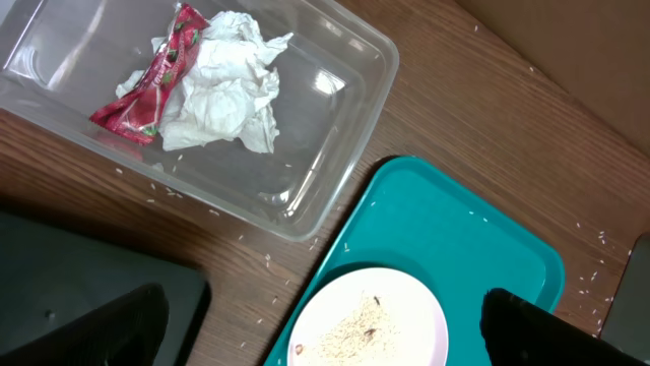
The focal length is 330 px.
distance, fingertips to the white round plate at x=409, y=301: 32.3 cm
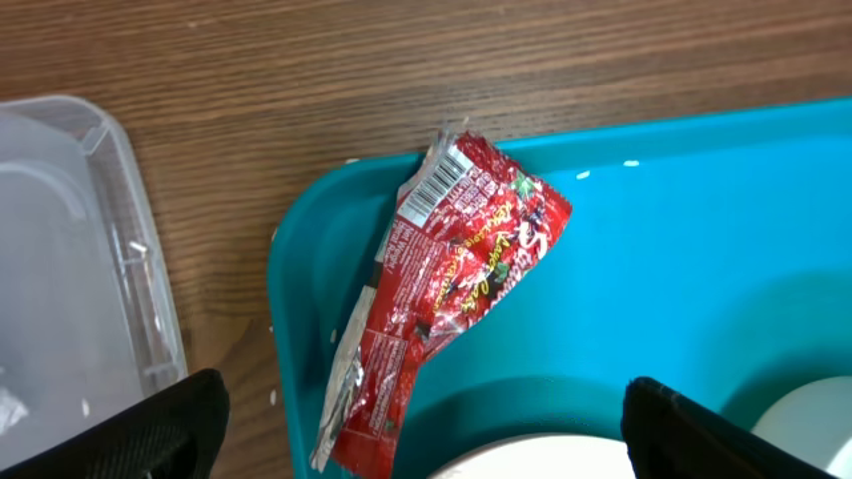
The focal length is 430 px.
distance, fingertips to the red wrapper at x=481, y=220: 8.8 cm
